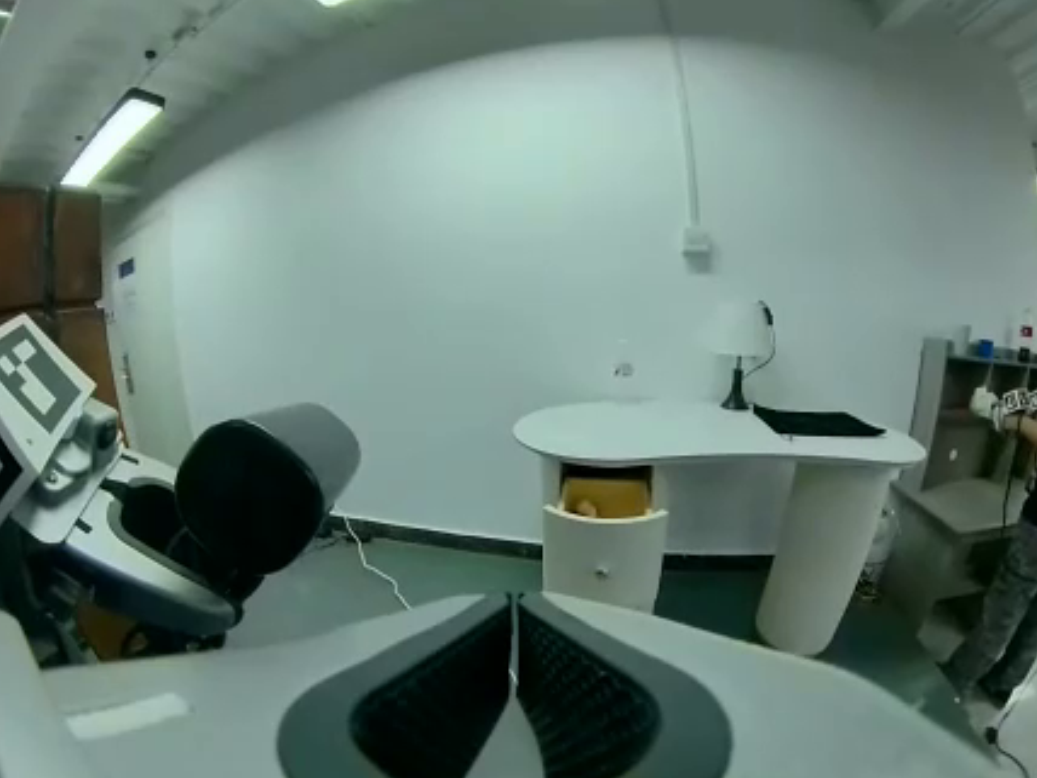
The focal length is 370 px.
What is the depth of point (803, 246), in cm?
105.6
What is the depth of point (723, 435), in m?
0.92
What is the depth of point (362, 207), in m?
1.39
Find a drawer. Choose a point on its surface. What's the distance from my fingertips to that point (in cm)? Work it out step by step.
Where the fingertips would meet: pixel (498, 592), depth ≈ 10.7 cm
Drawer: pixel (597, 558), depth ≈ 69.4 cm
Forward = object depth − fingertip depth = 69.4 − 10.7 = 58.7 cm
Right of the fingertips ≈ 15.8 cm
Down from the fingertips ≈ 22.2 cm
Distance = √(forward² + right² + down²) = √(58.7² + 15.8² + 22.2²) = 64.7 cm
